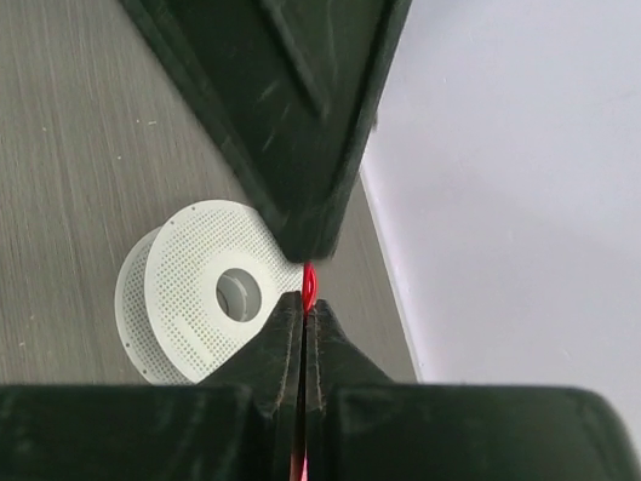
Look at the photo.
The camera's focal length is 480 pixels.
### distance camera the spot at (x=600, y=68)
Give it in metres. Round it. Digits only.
0.59

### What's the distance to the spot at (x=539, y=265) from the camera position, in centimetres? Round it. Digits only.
65

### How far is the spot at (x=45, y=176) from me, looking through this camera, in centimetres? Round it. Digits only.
43

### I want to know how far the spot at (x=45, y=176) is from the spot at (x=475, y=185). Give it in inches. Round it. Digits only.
22

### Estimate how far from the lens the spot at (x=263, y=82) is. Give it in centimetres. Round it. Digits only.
10

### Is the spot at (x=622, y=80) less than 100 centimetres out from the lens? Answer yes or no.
yes

